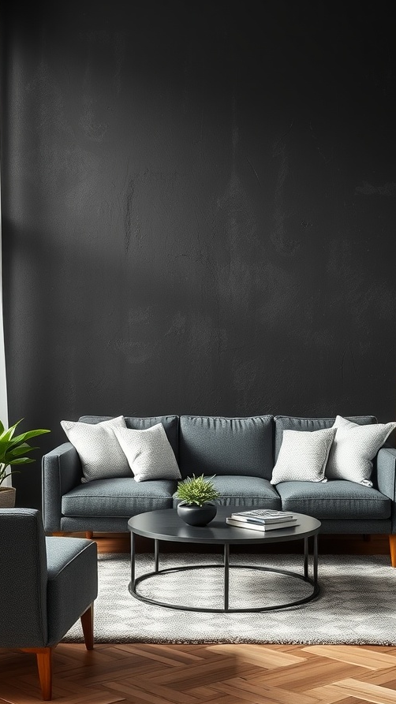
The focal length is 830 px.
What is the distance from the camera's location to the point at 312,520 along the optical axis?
14.1 ft

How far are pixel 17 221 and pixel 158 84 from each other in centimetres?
142

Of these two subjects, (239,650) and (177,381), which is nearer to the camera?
(239,650)

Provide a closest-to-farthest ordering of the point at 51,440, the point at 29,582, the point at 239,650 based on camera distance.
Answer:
the point at 29,582
the point at 239,650
the point at 51,440

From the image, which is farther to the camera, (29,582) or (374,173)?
(374,173)

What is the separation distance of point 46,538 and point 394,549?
7.64 ft

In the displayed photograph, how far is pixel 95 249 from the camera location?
6014 mm

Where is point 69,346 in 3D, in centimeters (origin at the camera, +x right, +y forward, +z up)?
(-93, 599, 4)

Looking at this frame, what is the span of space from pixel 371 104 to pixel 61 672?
445 cm

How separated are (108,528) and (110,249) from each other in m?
2.12

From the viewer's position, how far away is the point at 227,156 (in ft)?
19.7

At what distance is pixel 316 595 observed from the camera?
419 centimetres

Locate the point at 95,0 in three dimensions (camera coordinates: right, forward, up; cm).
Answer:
(-74, 602, 254)

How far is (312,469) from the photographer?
519 cm

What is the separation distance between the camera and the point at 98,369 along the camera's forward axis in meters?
5.98

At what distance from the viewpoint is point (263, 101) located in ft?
19.7

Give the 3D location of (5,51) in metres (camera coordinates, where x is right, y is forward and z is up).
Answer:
(-1.39, 6.03, 2.17)

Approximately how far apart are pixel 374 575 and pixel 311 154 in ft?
9.83

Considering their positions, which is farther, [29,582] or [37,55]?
[37,55]

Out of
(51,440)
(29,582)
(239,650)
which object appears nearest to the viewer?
(29,582)

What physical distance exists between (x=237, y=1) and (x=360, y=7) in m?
0.88

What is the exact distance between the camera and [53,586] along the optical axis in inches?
117

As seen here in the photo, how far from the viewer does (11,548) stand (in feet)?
9.49
